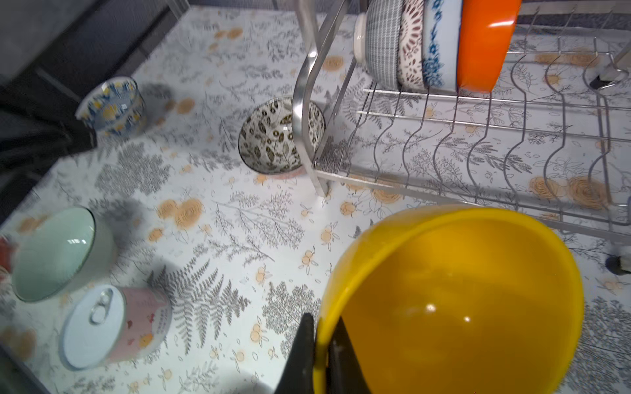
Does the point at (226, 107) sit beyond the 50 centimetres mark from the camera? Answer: no
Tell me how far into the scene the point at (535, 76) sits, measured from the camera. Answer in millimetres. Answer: 315 millimetres
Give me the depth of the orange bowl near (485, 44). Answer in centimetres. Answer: 20.6 centimetres
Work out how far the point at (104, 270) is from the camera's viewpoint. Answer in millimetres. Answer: 300 millimetres
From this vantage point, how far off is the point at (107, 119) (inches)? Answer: 15.9 inches
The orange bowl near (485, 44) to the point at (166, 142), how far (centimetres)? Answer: 47.6 centimetres
